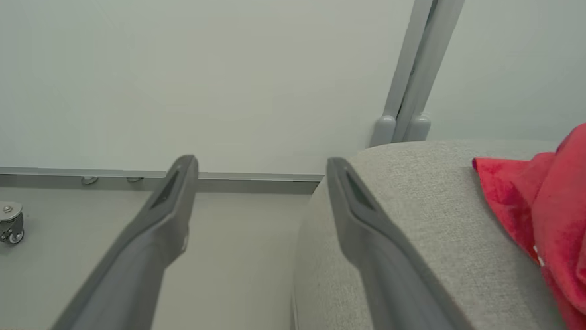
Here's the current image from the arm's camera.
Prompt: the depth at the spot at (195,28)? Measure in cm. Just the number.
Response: 50.5

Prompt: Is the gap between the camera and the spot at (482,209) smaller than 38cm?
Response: yes

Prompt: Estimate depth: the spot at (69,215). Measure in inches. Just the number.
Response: 25.8

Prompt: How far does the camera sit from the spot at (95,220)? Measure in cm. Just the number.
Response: 65.6

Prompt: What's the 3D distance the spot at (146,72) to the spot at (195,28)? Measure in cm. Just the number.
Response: 12.4

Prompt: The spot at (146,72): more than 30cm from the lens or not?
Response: yes

